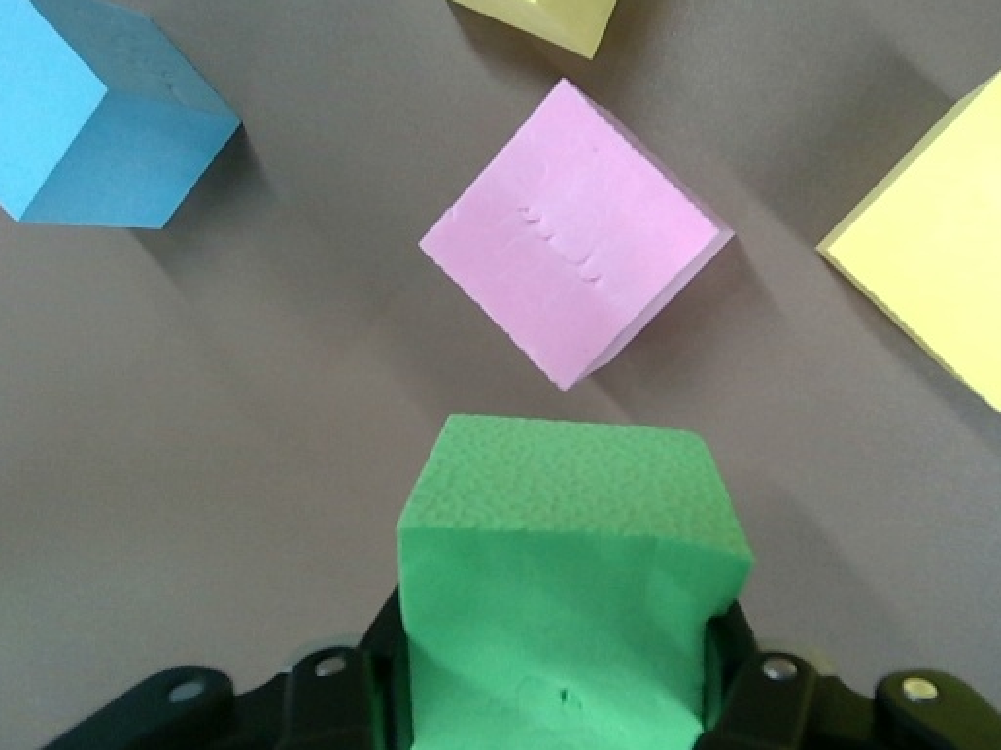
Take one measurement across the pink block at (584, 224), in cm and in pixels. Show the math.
Physical size ≈ 6.3 cm
Edges: (494, 322), (649, 155)
Size in the image = sqrt((649 - 494)^2 + (322 - 155)^2) = 228 px
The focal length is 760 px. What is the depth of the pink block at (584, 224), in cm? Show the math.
Depth = focal length * physical size / size in the image = 760 * 6.3 / 228 = 21.0 cm
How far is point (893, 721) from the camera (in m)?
0.104
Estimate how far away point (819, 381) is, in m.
0.255
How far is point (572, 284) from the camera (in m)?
0.209
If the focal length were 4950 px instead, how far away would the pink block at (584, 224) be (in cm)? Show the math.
Depth = focal length * physical size / size in the image = 4950 * 6.3 / 228 = 136.8 cm
